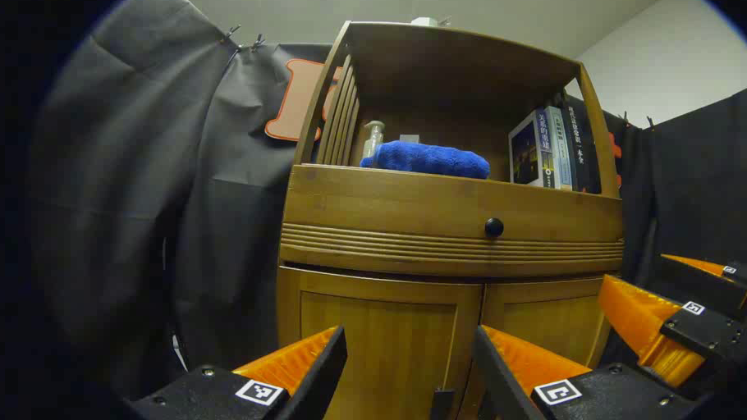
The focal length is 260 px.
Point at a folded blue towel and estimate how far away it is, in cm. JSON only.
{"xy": [428, 159], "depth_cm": 38.3}
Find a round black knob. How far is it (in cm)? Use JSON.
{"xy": [493, 227], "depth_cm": 32.6}
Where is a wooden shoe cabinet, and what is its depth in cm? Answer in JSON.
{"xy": [453, 225], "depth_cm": 33.6}
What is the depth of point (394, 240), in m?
0.325
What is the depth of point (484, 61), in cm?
57.3
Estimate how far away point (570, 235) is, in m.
0.349
